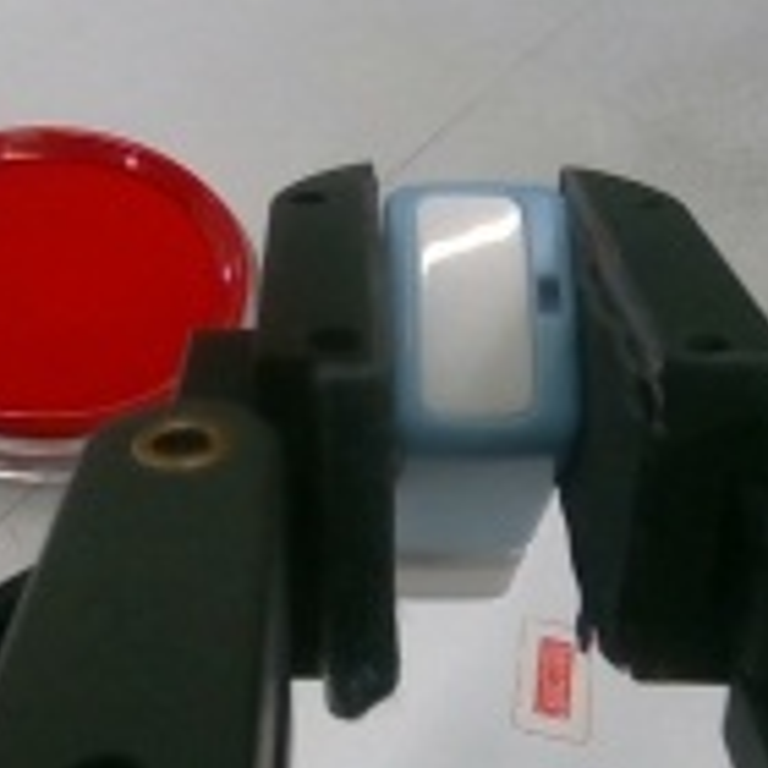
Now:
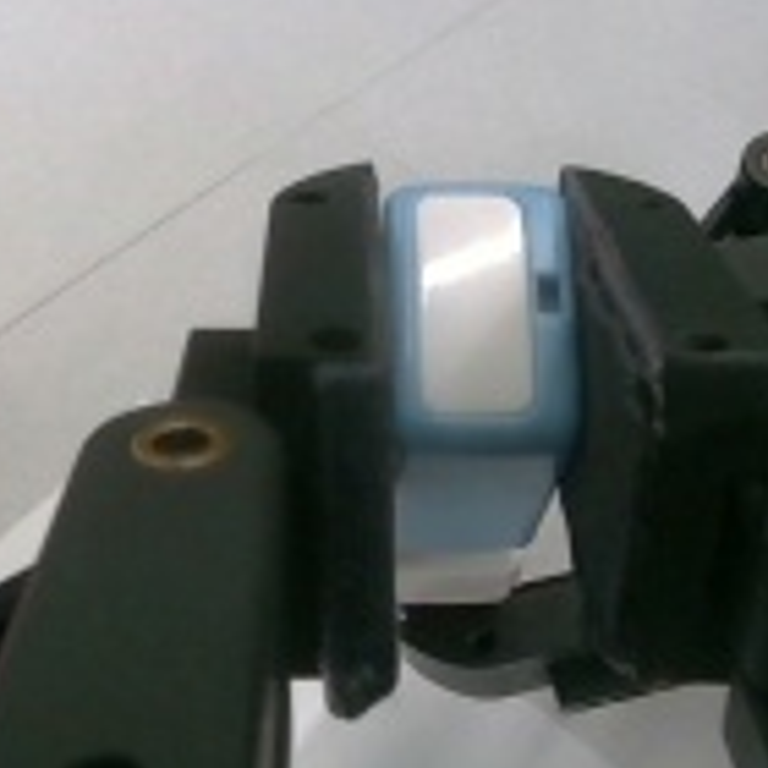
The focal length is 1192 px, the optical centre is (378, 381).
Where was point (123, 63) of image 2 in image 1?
[349, 21]
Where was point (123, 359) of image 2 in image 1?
hidden
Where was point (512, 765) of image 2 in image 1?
out of view
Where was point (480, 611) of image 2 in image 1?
moved
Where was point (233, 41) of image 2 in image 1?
out of view
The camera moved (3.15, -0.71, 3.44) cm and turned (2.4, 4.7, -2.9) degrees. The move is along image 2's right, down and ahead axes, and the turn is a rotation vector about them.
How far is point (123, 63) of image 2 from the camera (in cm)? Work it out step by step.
In image 1: (349, 21)
Lens distortion: small
With the camera's turn undone = (349, 21) rotated by (-2.4, -4.7, 2.9) degrees = (269, 70)
Parallax in x = 269 - 123 = 146 px
Pixels from centre = 269 - 378 = -109 px
Depth = (focal length * move right - pixels from centre * move ahead) / parallax = (1192 * 3.15 - (-109) * 3.44) / 146 = (3754.8 - (-374.96)) / 146 = 4129.76 / 146 = 28.3 cm
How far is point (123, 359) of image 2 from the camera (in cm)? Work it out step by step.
In image 1: hidden, so can't triangulate
Depth by eye ~ 22.6 cm
